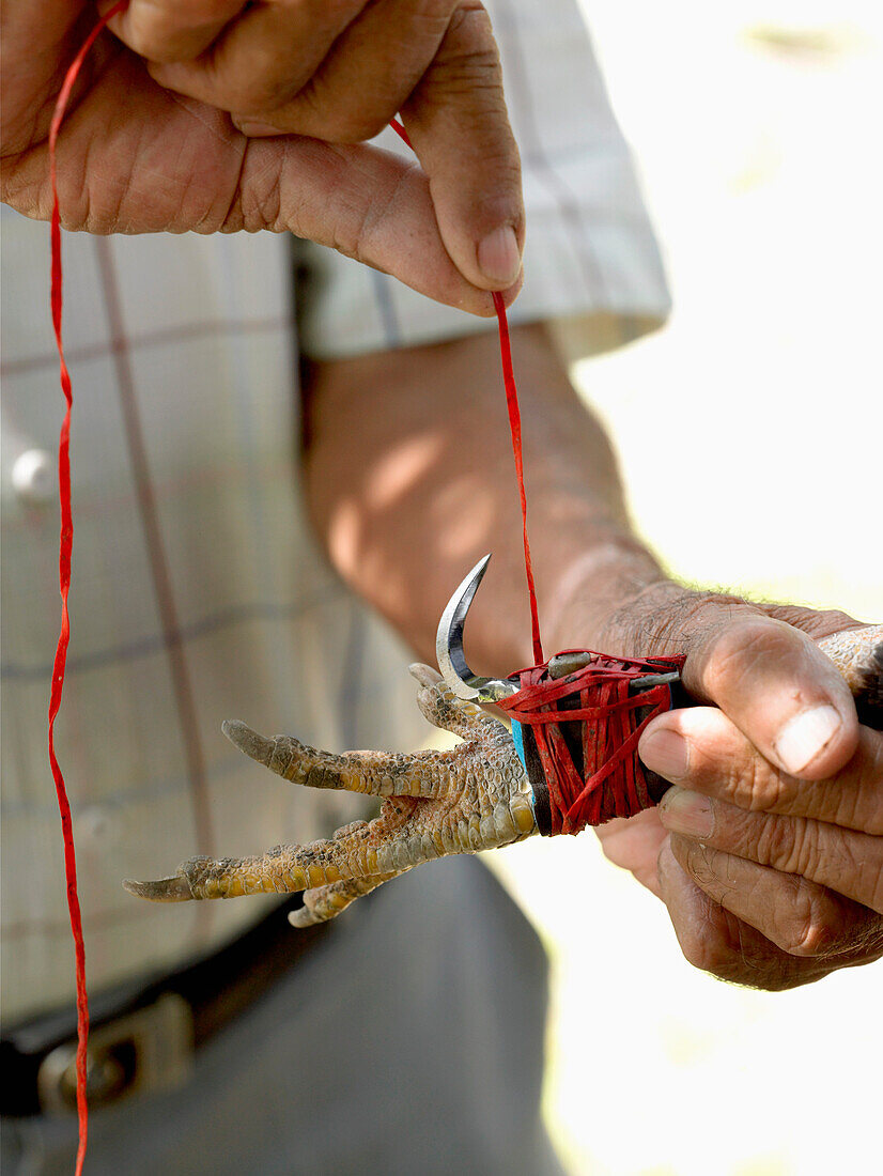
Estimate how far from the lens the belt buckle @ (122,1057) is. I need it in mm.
506 mm
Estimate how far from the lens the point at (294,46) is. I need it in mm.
296 mm
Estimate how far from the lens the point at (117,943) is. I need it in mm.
502 mm
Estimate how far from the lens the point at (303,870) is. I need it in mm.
344 mm
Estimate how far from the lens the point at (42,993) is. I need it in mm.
488 mm
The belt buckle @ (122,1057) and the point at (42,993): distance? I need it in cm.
3.7 cm
